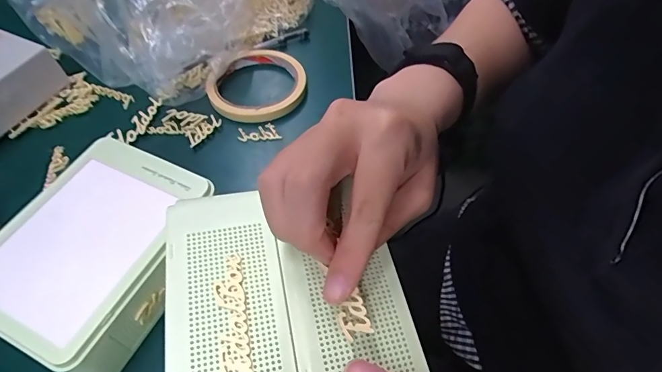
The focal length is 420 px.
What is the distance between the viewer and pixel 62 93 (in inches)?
15.94

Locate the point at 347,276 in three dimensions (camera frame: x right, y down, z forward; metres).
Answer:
(0.007, 0.038, 0.180)

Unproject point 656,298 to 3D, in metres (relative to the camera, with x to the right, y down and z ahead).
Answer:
(0.121, 0.042, 0.157)

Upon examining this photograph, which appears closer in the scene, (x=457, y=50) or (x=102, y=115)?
(x=457, y=50)

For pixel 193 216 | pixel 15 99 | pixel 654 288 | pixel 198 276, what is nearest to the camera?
pixel 654 288

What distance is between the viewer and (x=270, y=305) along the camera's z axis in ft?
0.634

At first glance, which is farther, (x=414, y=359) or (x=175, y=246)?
(x=175, y=246)

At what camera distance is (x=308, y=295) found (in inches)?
7.66

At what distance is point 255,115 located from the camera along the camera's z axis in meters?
0.390

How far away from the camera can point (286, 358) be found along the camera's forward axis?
18.0cm

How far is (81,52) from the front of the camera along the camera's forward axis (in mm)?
451

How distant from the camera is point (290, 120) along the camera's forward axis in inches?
15.69

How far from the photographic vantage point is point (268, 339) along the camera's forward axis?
0.185m

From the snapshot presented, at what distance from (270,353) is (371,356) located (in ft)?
0.141

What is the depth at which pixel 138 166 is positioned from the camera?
0.981 ft

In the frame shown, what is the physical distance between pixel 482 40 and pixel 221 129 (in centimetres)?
23.6

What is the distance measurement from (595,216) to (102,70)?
0.438 meters

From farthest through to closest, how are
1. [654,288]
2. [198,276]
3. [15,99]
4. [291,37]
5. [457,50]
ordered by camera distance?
[291,37] → [15,99] → [457,50] → [198,276] → [654,288]

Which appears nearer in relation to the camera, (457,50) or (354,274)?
(354,274)

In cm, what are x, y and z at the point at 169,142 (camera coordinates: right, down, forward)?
(-14.6, -4.0, 38.3)

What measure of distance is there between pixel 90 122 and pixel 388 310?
0.349 metres

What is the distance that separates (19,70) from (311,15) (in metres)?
0.291

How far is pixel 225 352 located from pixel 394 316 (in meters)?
0.075
